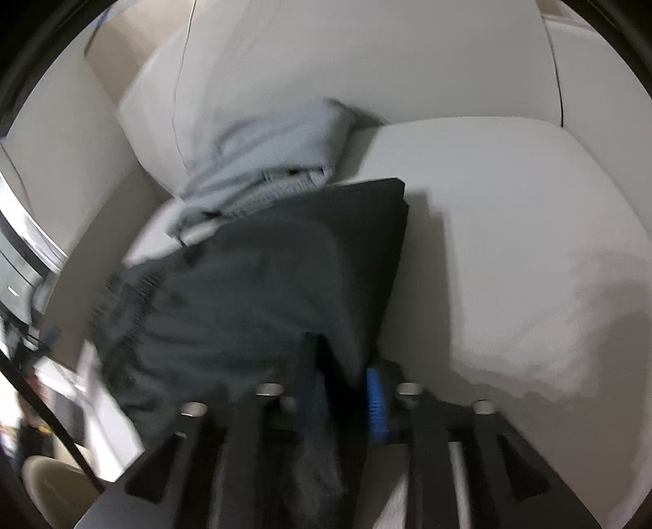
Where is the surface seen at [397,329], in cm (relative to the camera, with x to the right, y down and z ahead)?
(4.2, 3.3, 15.2)

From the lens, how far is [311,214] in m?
0.162

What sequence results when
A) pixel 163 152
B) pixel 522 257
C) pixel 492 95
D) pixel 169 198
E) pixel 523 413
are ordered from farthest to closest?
pixel 169 198
pixel 163 152
pixel 492 95
pixel 522 257
pixel 523 413

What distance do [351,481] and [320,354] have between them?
71 mm

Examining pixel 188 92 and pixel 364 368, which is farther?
pixel 188 92

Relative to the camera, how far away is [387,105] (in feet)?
1.055

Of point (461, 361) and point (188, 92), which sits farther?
point (188, 92)

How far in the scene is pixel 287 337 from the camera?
135mm

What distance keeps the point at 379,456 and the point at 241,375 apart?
0.093 m

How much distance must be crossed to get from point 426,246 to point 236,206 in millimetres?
243

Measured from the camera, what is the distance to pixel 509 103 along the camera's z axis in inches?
9.26

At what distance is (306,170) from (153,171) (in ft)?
2.074

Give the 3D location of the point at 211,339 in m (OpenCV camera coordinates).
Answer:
(-0.083, 0.043, 0.157)

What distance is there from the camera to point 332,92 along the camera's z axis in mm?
328

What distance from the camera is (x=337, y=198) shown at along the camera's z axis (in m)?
0.170

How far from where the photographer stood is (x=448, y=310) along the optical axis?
0.145m

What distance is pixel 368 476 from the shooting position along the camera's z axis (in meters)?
0.105
